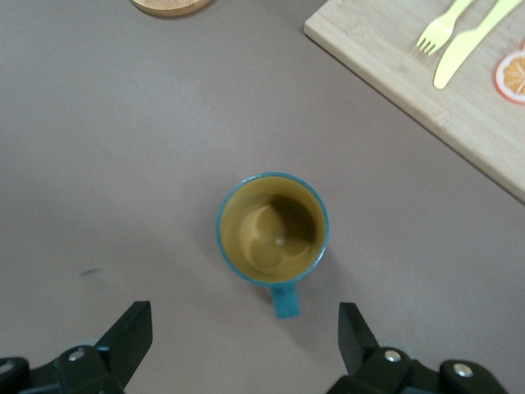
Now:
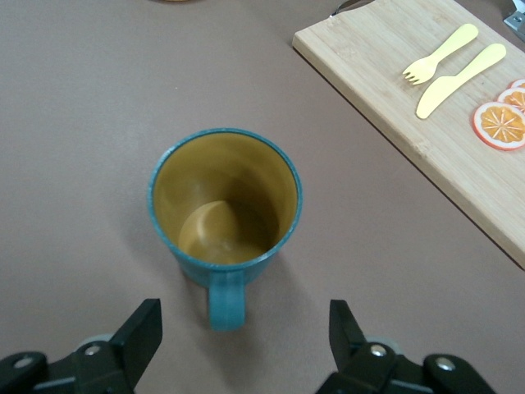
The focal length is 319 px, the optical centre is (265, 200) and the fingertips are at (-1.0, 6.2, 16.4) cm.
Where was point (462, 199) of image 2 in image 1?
[483, 164]
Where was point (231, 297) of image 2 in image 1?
[288, 299]
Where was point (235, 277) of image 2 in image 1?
[288, 286]
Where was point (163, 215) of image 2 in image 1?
[226, 238]
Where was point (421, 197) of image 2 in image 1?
[443, 167]
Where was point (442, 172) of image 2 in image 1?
[461, 142]
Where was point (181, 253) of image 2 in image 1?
[244, 273]
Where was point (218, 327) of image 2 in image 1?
[281, 318]
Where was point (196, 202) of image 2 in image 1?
[247, 213]
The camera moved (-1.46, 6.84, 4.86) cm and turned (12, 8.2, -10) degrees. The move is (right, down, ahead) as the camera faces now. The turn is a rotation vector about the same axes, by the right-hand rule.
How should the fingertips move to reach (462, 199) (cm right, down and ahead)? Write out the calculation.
In image 1: (483, 164)
Lens distortion: small
Without the rotation = (483, 164) rotated by (-12, -8.2, 10) degrees = (421, 263)
Parallax in y = 263 − 199 = 64 px
Pixels from centre = 263 − 200 = 63 px
Depth = (focal length × move down − pixels from centre × move ahead) ÷ parallax = (319 × 6.84 − 63 × 4.86) ÷ 64 = (2181.96 − 306.18) ÷ 64 = 1875.78 ÷ 64 = 29.3 cm
Right of the camera ≈ 18.3 cm
Down from the camera ≈ -0.1 cm
From the fingertips = (right, down, depth) − fingertips = (18.3, -0.1, 29.3) − (-1.0, 6.2, 16.4) = (19.3, -6.3, 12.9) cm
Between the fingers? no
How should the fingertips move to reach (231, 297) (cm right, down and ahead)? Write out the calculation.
In image 1: (288, 299)
Lens distortion: small
Without the rotation = (288, 299) rotated by (-12, -8.2, 10) degrees = (217, 378)
Parallax in y = 378 − 297 = 81 px
Pixels from centre = 378 − 200 = 178 px
Depth = (focal length × move down − pixels from centre × move ahead) ÷ parallax = (319 × 6.84 − 178 × 4.86) ÷ 81 = (2181.96 − 865.08) ÷ 81 = 1316.88 ÷ 81 = 16.3 cm
Right of the camera = (x − centre x) × depth ÷ focal length = (231 − 265) × 16.3 ÷ 319 = -1.7 cm
Down from the camera = (y − centre y) × depth ÷ focal length = (297 − 200) × 16.3 ÷ 319 = 5.0 cm
From the fingertips = (right, down, depth) − fingertips = (-1.7, 5.0, 16.3) − (-1.0, 6.2, 16.4) = (-0.7, -1.2, -0.1) cm
Between the fingers? maybe
